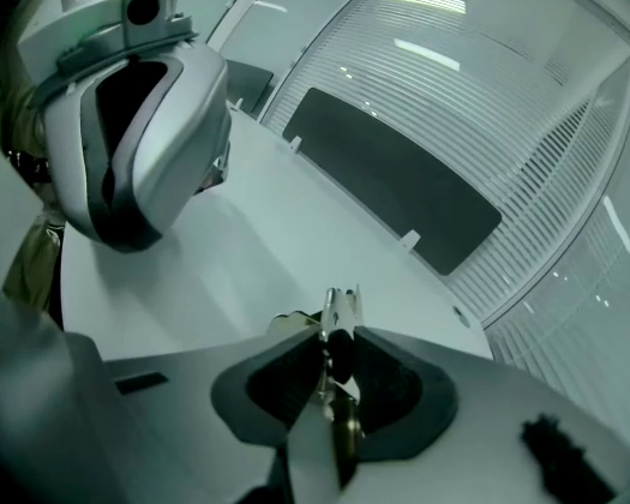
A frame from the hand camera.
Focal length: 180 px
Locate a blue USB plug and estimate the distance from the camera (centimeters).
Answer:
Not found
I want to know how far pixel (x=430, y=166) is from the camera. Use centimeters.
Answer:
38.6
Locate a desk with one point.
Answer:
(x=277, y=229)
